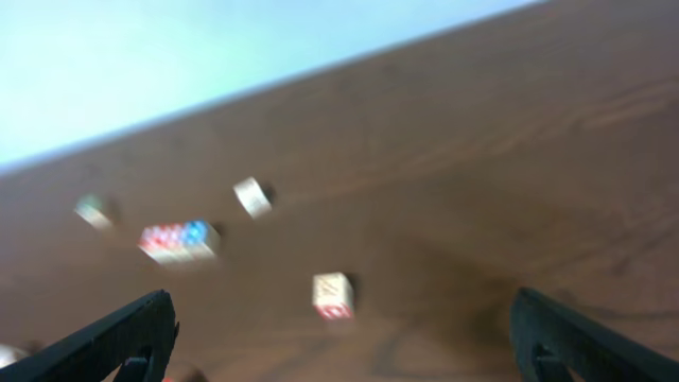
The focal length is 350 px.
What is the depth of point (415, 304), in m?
0.326
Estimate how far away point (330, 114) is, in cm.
56.6
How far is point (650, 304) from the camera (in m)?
0.276
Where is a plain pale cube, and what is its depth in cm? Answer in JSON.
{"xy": [248, 191], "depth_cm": 45.3}
